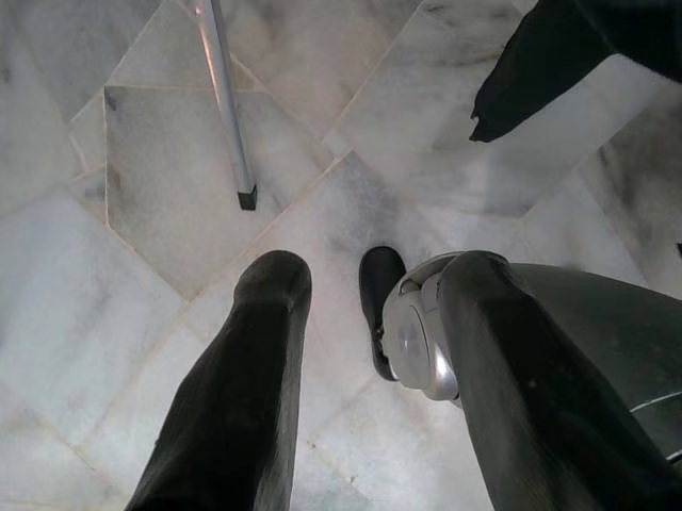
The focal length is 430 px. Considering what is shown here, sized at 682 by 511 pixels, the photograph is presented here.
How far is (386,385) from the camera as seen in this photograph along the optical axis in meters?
0.617

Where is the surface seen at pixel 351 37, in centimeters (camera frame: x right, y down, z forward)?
(1.3, -31.1, 60.4)

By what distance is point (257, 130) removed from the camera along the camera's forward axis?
609 mm

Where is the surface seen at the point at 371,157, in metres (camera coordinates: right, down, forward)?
(0.042, -0.142, 0.610)

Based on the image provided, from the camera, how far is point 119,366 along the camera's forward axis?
2.035 ft

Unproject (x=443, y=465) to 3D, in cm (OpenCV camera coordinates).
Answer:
(14.7, 30.2, 61.9)

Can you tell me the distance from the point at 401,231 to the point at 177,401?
1.851 ft

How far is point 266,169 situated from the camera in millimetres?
611

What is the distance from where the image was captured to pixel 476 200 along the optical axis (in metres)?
0.612

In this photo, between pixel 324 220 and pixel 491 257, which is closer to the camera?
pixel 491 257

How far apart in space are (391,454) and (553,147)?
0.498 m

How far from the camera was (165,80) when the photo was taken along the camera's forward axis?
609 mm

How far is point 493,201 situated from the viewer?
612 millimetres

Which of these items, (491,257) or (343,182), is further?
(343,182)

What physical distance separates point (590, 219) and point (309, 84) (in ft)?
1.461

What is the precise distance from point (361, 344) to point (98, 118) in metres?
0.498

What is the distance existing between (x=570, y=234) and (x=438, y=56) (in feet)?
1.036

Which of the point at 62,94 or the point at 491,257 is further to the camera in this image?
the point at 62,94

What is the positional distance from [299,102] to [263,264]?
0.559 m

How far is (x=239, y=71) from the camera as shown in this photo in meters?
0.606

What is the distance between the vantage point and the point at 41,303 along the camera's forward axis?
621 mm
